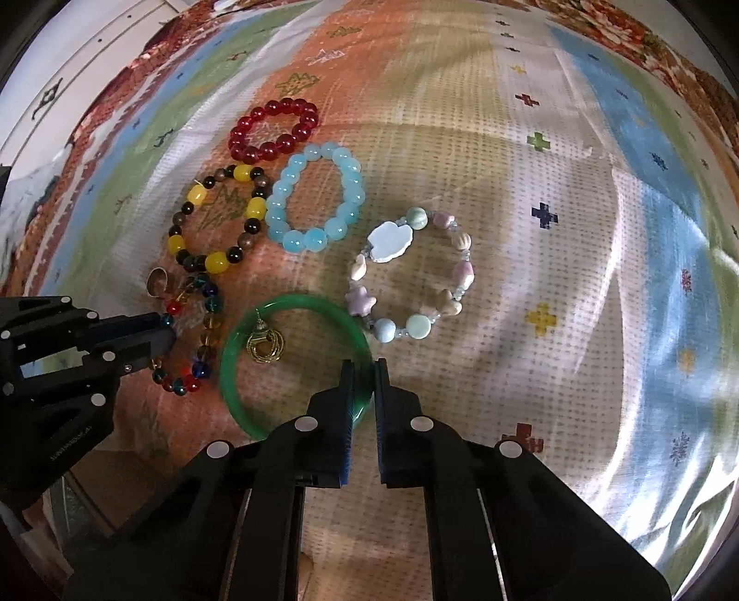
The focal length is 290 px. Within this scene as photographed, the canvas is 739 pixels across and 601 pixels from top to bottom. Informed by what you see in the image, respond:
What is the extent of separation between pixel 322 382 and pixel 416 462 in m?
0.064

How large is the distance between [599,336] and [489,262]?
0.230 feet

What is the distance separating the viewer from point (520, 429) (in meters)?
0.100

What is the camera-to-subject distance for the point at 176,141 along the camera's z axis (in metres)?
0.190

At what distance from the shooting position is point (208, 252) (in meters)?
0.149

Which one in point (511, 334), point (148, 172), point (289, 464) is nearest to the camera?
point (289, 464)

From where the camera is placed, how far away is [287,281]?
0.449ft

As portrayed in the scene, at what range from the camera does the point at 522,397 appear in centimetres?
10.5

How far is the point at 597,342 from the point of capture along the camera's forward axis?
0.105 meters

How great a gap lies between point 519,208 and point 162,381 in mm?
219

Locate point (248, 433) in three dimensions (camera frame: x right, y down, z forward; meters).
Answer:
(-0.056, 0.061, 0.114)

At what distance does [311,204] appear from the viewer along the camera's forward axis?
5.76 inches

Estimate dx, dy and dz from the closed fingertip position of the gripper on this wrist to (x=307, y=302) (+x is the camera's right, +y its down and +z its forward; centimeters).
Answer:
(-2.9, -3.7, 0.2)

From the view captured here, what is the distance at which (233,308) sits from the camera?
5.42 inches

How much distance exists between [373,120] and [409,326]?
13.5 cm

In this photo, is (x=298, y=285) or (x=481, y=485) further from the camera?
(x=298, y=285)

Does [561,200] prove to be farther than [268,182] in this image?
No

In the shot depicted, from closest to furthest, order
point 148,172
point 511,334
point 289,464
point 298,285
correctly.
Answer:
point 289,464, point 511,334, point 298,285, point 148,172

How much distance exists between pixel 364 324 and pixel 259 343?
0.169 feet

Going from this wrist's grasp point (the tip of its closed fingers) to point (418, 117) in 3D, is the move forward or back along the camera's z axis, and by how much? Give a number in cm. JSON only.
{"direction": "forward", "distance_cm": 2.5}

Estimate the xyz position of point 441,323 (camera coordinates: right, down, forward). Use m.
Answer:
(0.032, 0.009, 0.120)

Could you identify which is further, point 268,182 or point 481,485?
point 268,182

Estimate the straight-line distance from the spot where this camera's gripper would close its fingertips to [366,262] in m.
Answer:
0.055

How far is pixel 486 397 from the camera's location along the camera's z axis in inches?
4.26

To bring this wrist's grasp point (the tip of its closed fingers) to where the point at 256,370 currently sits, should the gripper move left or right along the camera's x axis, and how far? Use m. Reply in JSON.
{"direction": "left", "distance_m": 0.054}

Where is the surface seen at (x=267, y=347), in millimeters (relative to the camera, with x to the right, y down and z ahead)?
(-48, 21, 128)

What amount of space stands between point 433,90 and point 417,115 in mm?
36
